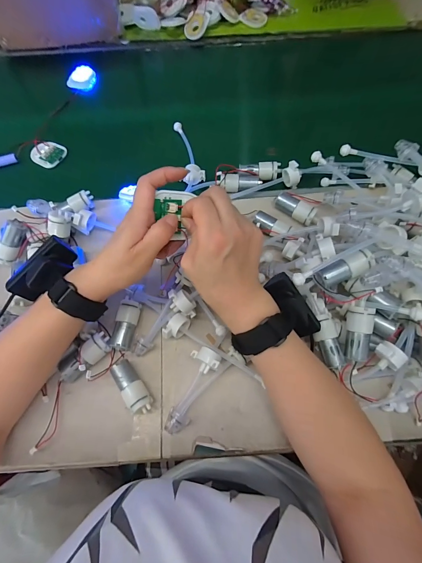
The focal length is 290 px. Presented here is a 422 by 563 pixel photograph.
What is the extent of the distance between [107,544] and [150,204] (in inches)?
10.35

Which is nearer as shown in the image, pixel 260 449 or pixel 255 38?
pixel 260 449

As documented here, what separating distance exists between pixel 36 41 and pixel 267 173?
0.570 meters

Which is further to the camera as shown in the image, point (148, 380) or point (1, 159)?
point (1, 159)

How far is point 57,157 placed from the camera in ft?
1.590

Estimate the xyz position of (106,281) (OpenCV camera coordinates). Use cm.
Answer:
(-10.0, 0.0, 27.4)

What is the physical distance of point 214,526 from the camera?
0.213m

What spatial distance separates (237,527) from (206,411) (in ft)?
0.392

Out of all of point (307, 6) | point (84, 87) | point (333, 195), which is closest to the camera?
point (333, 195)

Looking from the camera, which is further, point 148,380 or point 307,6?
point 307,6

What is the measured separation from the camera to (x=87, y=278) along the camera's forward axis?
10.95 inches

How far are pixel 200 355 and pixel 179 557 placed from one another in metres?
0.171

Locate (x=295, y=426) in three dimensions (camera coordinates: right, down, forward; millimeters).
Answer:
(81, 139, 275)

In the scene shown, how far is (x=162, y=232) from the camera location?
267mm

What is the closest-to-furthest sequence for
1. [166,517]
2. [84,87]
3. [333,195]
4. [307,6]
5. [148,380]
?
[166,517], [148,380], [333,195], [84,87], [307,6]

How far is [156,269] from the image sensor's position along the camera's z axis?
15.68 inches

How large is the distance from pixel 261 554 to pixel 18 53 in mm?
901

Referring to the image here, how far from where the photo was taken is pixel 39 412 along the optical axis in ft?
1.072

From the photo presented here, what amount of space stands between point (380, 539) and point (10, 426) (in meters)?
0.349

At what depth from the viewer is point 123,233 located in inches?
10.46

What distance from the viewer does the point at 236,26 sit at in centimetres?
62.3

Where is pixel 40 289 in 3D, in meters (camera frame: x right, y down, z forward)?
(-0.171, 0.008, 0.288)

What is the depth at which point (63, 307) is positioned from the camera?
272mm
